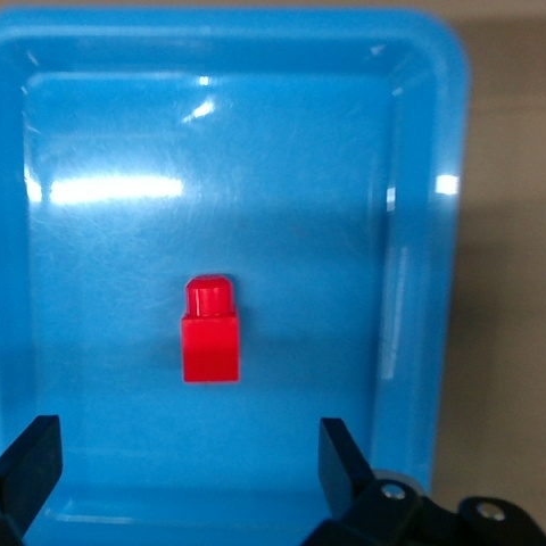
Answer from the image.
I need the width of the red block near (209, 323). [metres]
About 0.031 m across.
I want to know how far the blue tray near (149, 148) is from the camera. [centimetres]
25.5 cm from the camera.
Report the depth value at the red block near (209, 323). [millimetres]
Approximately 242 mm.
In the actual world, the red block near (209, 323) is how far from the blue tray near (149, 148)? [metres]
About 0.107 m apart.
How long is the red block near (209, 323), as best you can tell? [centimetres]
It comes to about 5.9 cm.
